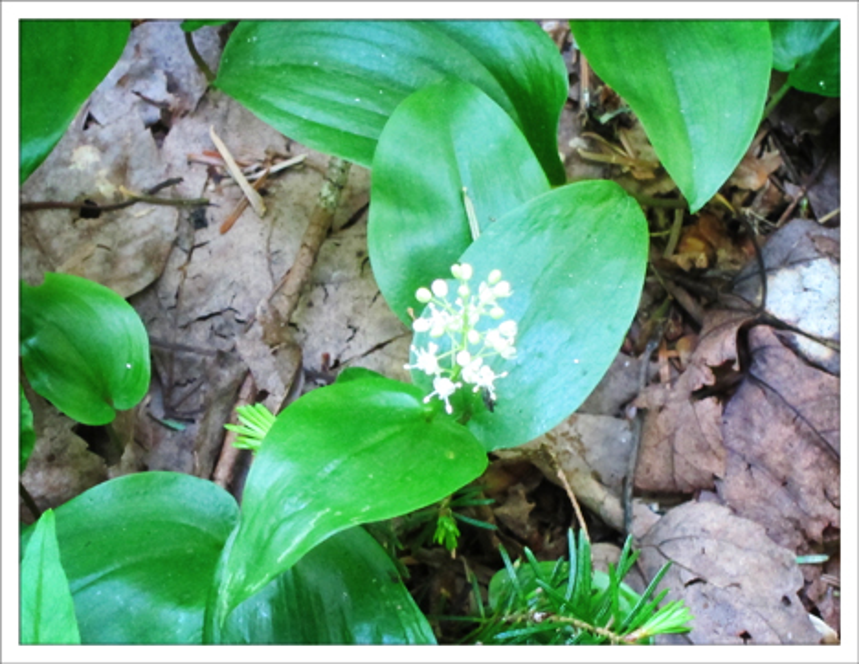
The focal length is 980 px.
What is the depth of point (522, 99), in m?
0.196
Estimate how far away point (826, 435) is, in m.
0.193
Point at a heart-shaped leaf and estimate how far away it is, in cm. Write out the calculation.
Pixel: (384, 72)
Edges: (219, 72), (564, 79)
Size in the image = sqrt((564 - 219)^2 + (79 - 72)^2) = 345 px
Physical size: about 6.8 cm
Distance = focal length * physical size / size in the image = 980 * 6.8 / 345 = 19.3 cm
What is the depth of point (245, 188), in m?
0.217
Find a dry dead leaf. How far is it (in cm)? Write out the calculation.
Pixel: (784, 446)
Edges: (769, 329), (795, 551)
Size in the image = sqrt((795 - 769)^2 + (551 - 329)^2) = 224 px
Physical size: about 4.5 cm
Distance = focal length * physical size / size in the image = 980 * 4.5 / 224 = 19.7 cm
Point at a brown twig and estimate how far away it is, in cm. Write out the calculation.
Pixel: (637, 428)
Edges: (626, 532), (656, 325)
Size in the image = sqrt((656 - 626)^2 + (532 - 325)^2) = 209 px
Physical size: about 4.4 cm
Distance = focal length * physical size / size in the image = 980 * 4.4 / 209 = 20.6 cm
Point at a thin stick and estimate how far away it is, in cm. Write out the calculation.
Pixel: (303, 257)
Edges: (267, 342), (345, 162)
Size in the image = sqrt((345 - 267)^2 + (342 - 162)^2) = 196 px
Physical size: about 4.2 cm
Distance = focal length * physical size / size in the image = 980 * 4.2 / 196 = 21.0 cm
